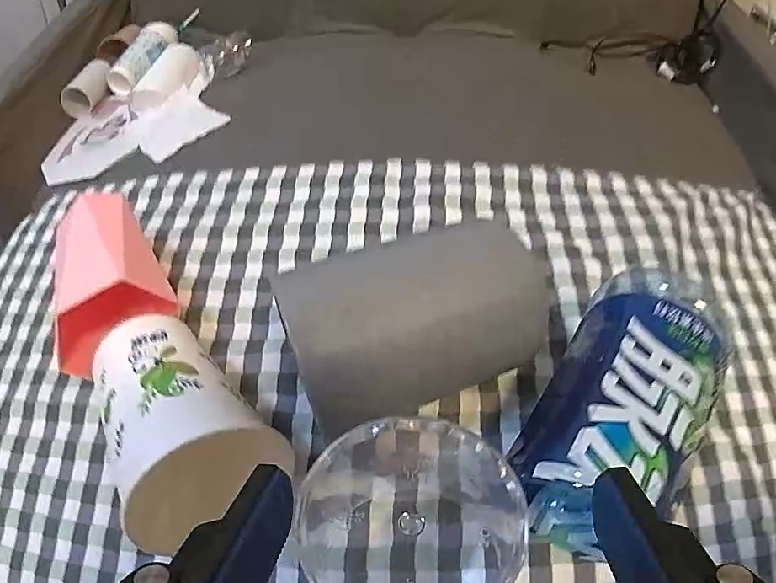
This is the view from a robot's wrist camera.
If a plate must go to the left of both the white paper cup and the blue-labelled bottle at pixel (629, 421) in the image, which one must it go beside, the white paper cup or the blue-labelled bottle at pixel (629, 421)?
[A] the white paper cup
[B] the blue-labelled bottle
A
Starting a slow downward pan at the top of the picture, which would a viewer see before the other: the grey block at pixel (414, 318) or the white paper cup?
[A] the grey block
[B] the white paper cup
A
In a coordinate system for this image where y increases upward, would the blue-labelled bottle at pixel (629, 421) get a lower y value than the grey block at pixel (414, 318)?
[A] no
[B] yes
B
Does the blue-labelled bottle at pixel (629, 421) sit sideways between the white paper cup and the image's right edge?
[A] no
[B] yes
B
